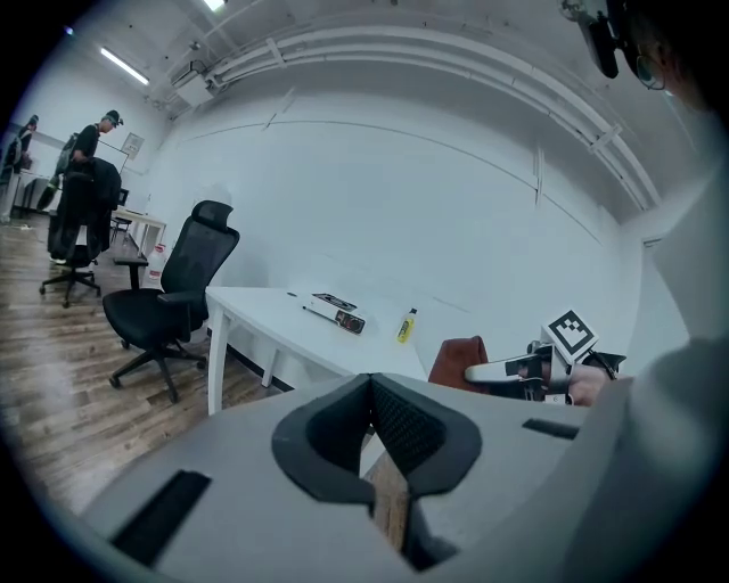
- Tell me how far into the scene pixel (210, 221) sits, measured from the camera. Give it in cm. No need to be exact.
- Estimated at 81cm.
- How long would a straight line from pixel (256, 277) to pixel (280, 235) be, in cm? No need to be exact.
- It's about 37cm.
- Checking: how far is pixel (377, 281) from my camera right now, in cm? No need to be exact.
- Estimated at 105cm.
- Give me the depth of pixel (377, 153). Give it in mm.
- Looks like 1032mm.
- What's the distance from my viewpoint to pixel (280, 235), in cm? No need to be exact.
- That's 115cm.
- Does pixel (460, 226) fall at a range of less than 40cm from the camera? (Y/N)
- N.
